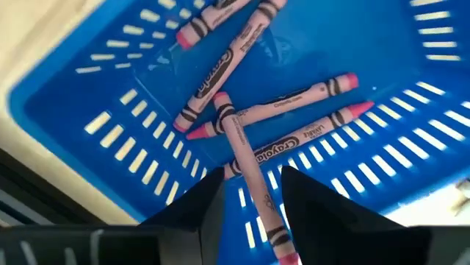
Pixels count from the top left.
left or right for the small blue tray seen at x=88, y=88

Compared with the jaws, the small blue tray seen at x=88, y=88 is off to the left.

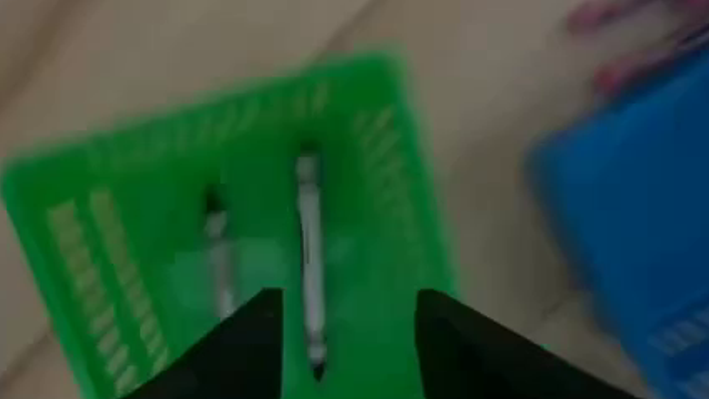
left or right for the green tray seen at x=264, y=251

Compared with the jaws, the green tray seen at x=264, y=251 is off to the left.

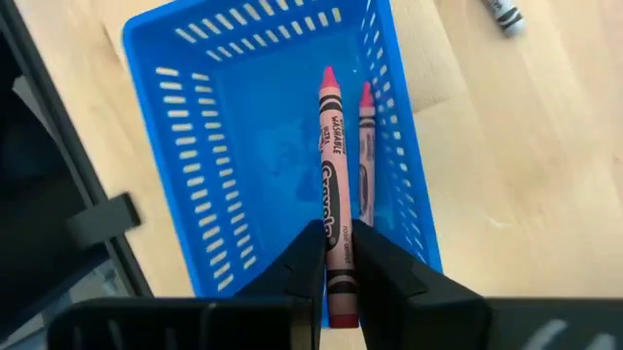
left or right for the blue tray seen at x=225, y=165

Compared with the jaws, the blue tray seen at x=225, y=165 is off to the left.

